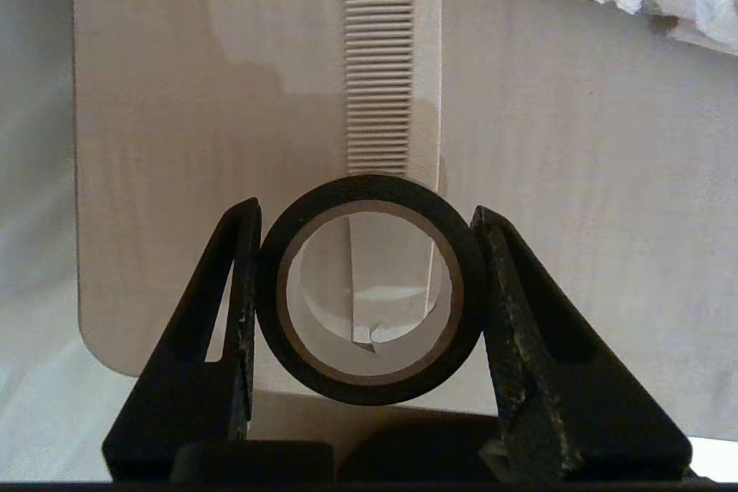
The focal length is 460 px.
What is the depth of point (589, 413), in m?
0.072
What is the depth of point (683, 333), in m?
0.156
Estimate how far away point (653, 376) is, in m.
0.161
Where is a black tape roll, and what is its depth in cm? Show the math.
Pixel: (369, 192)
Opposite edges: (371, 174), (371, 404)
Size in pixels = 404 − 174 = 230 px
Physical size ≈ 5.8 cm
Depth = focal length × physical size ÷ size in pixels = 460 × 5.8 ÷ 230 = 11.6 cm
